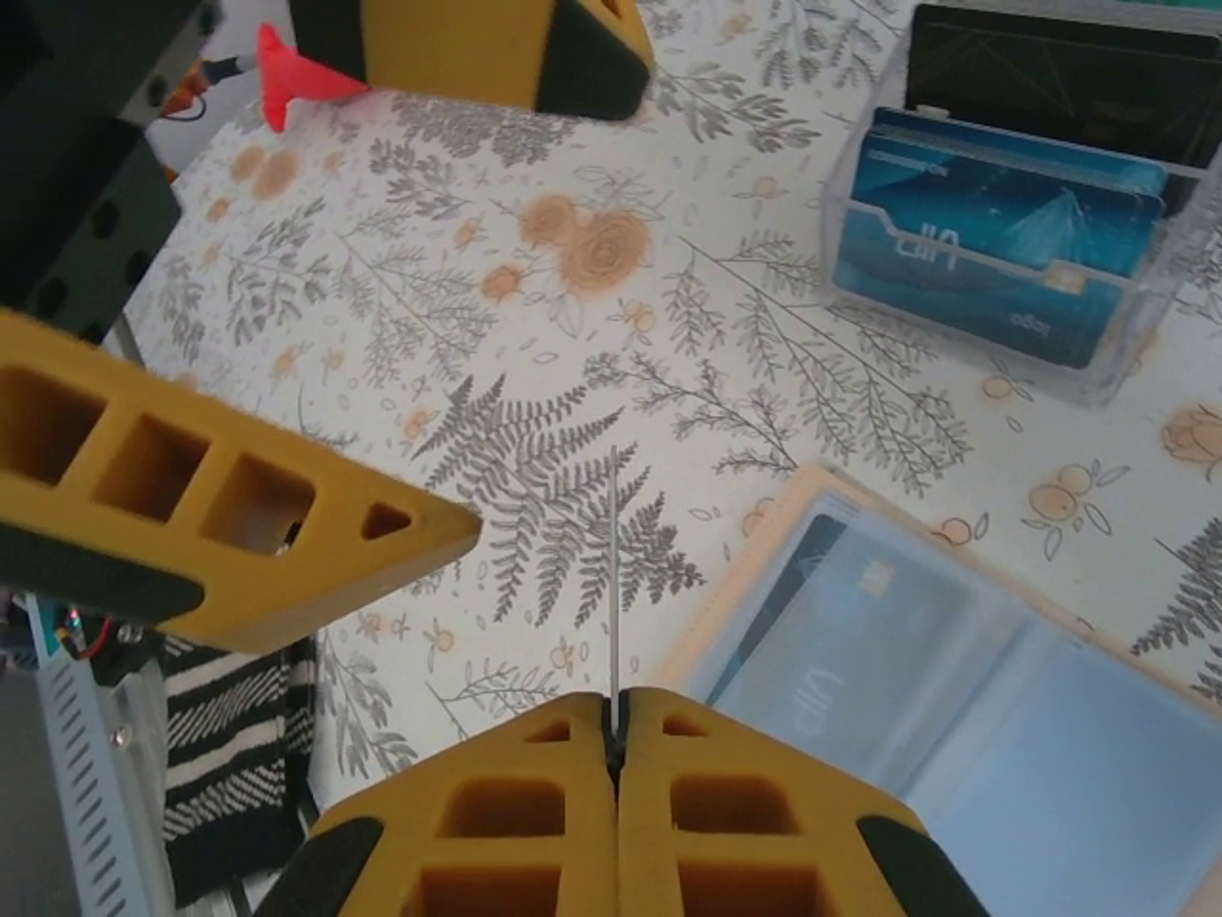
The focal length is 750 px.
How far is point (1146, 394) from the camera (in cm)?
23.4
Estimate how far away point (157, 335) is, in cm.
50.1
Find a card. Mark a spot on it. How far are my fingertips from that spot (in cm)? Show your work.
Where the fingertips would meet: pixel (617, 731), depth ≈ 9.4 cm
Card: pixel (1024, 218), depth ≈ 22.8 cm
Forward = object depth - fingertip depth = 22.8 - 9.4 = 13.4 cm
Right of the fingertips ≈ 12.5 cm
Down from the fingertips ≈ -10.7 cm
Total distance = √(forward² + right² + down²) = √(13.4² + 12.5² + (-10.7)²) = 21.2 cm
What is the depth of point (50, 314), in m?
0.120
